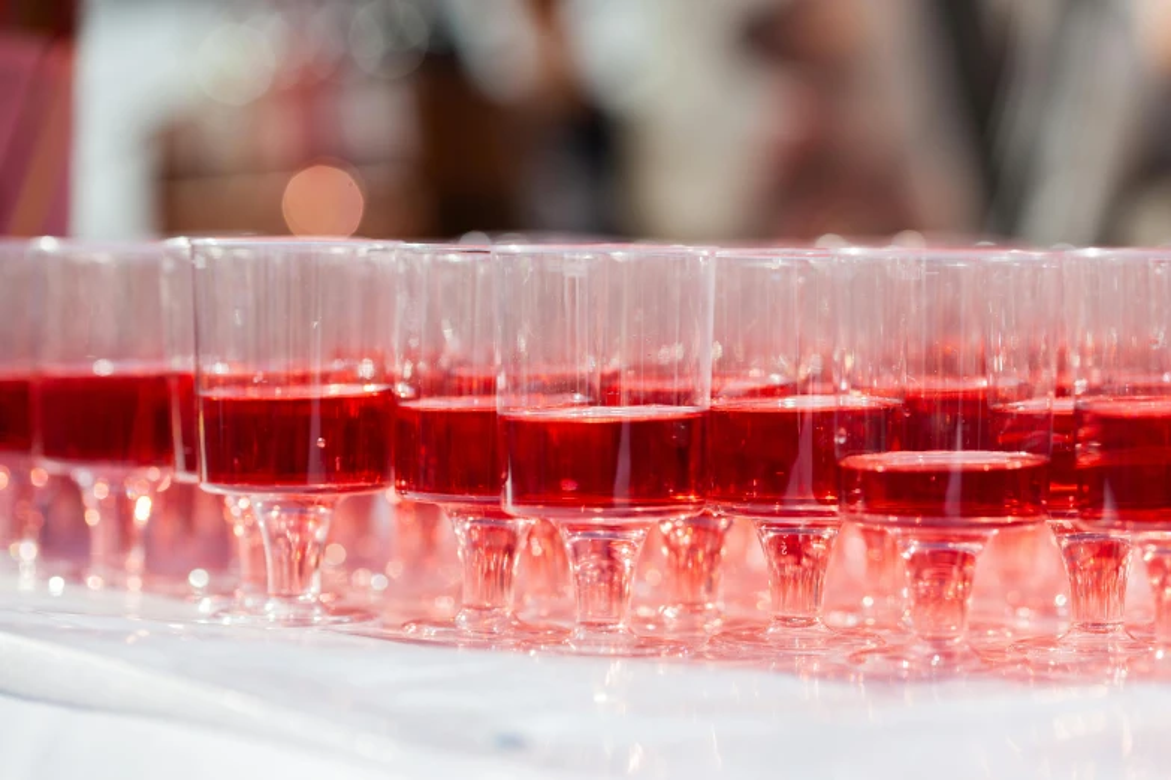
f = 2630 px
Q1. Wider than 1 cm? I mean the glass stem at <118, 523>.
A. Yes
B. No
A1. A. Yes

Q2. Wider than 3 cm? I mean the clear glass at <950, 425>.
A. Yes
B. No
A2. A. Yes

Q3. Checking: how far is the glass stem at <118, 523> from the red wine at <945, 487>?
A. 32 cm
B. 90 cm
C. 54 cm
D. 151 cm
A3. A. 32 cm

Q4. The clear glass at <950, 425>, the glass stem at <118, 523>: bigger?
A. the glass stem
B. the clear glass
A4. B. the clear glass

